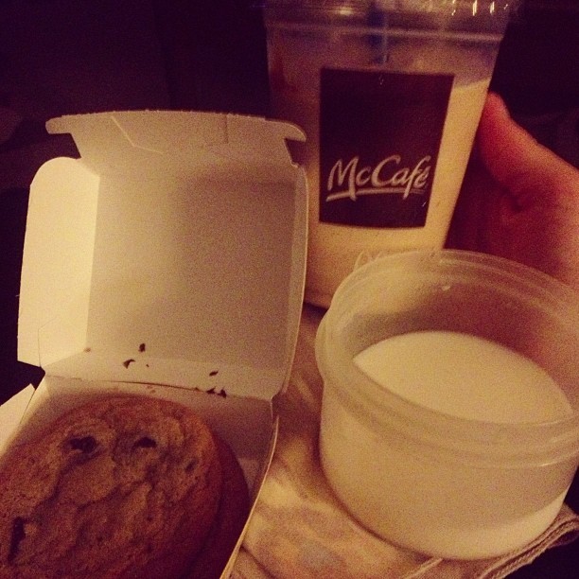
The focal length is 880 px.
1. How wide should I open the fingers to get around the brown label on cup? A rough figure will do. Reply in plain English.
Maybe 5 cm.
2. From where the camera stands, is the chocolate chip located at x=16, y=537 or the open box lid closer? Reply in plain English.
Going with the chocolate chip.
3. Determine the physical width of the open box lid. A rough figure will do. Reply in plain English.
I'd put it at 12 cm.
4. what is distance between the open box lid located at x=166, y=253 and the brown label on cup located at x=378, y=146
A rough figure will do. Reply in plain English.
Looks like 9 cm.
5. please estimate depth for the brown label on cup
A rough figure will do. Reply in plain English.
The brown label on cup sits about 30 cm away.
